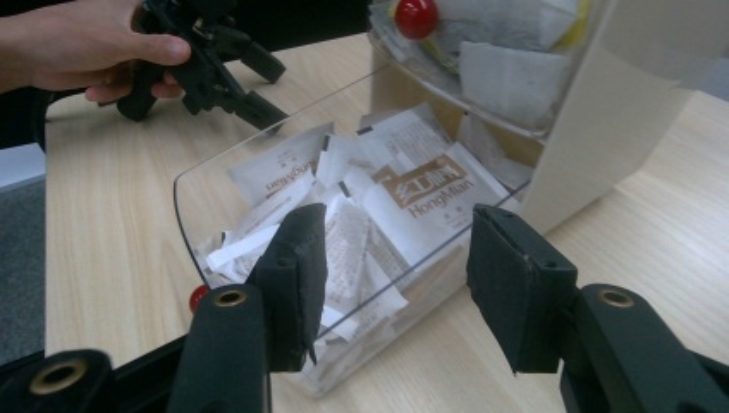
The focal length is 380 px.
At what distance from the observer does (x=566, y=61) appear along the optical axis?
0.126 m

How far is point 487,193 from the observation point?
18.9cm

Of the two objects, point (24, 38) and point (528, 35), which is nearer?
point (528, 35)

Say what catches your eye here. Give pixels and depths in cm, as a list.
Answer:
- tray (193, 184): 19.9 cm

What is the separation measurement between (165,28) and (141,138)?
95 millimetres

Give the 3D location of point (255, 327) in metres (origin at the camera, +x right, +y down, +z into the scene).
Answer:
(-0.017, 0.019, 0.059)

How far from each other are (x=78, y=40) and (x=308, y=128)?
0.592 feet

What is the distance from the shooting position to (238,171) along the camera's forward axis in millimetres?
208

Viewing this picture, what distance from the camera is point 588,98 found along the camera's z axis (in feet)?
0.463

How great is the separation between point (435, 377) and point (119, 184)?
0.255 m

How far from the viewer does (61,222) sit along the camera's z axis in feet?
0.816

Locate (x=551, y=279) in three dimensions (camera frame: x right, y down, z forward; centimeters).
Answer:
(3.5, 1.4, 6.9)

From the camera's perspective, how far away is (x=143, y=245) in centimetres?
23.6

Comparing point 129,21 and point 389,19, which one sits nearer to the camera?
point 389,19

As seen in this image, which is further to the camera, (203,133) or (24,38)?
(203,133)

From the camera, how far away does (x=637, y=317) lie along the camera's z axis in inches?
2.37

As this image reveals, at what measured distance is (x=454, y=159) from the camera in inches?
7.88

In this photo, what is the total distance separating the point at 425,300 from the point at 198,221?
13.0cm
